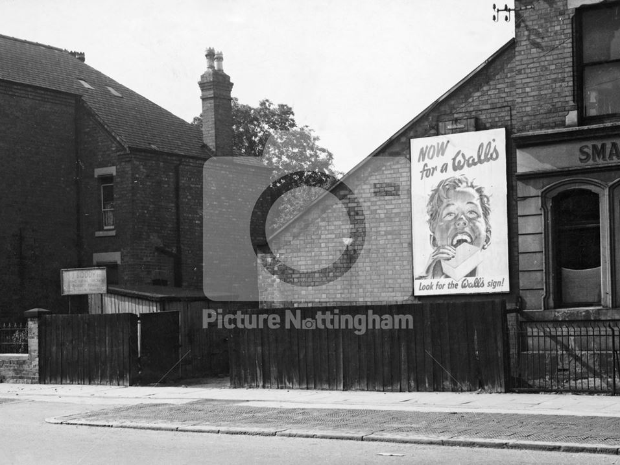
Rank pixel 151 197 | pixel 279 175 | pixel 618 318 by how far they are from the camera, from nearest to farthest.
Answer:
pixel 618 318
pixel 151 197
pixel 279 175

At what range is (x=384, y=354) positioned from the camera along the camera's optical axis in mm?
17410

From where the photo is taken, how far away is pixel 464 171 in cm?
1876

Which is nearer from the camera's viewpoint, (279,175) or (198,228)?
(198,228)

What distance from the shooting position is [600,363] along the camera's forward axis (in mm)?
15778

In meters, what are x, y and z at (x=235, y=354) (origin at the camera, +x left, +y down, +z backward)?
(1.62, 2.67, -18.97)

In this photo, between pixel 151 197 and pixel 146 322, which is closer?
pixel 146 322

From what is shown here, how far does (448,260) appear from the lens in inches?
746

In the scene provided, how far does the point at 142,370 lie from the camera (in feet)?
67.0

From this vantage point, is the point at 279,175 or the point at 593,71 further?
the point at 279,175

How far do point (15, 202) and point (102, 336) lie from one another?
1018 centimetres

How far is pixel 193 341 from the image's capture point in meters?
21.7

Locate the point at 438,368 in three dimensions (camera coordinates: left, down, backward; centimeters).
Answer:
(-248, 263, -1683)

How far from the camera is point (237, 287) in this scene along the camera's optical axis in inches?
1292

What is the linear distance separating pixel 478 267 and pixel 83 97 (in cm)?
1822

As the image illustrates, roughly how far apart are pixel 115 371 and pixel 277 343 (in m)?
4.46

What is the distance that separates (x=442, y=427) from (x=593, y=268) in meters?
7.01

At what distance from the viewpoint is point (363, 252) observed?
1974cm

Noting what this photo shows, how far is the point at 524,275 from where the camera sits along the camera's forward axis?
17.8 m

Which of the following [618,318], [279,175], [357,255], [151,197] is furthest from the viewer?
[279,175]

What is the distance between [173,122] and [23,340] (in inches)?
547

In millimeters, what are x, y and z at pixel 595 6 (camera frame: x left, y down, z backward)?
(-5809, -4589, -17654)

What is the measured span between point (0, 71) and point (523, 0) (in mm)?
18793
